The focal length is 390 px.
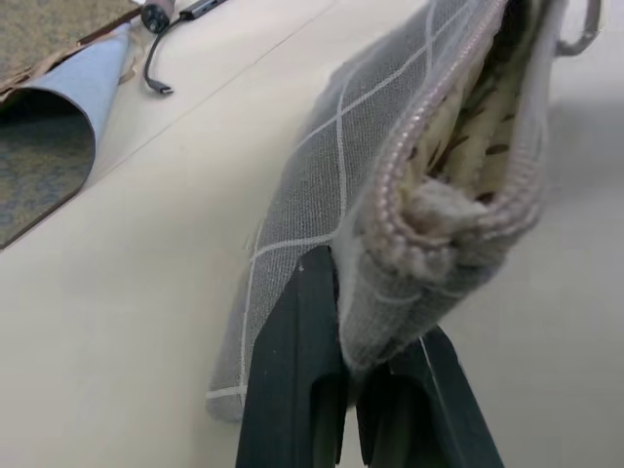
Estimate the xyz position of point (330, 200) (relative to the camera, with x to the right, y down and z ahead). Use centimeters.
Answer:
(0.6, -1.0, 11.5)

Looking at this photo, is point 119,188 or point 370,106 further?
point 119,188

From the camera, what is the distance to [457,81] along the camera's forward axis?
7.5 centimetres

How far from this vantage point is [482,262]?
5.6 cm

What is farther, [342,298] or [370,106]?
[370,106]

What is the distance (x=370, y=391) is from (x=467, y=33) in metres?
0.076

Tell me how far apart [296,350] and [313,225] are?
5.7cm

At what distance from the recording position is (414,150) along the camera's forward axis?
0.063 meters

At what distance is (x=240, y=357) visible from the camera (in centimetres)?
11.9

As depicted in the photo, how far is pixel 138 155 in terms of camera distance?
0.258 m

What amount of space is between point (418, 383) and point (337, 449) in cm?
2.0

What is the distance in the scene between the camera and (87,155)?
0.860 ft

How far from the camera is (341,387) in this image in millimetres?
61

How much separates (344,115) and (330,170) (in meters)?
0.024

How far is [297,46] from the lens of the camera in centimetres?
32.5

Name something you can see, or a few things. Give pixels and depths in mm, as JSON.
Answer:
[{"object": "fabric", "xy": [322, 185], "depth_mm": 119}]

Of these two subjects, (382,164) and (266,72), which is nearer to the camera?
(382,164)

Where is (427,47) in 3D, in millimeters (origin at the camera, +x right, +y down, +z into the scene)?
(38, -60, 121)
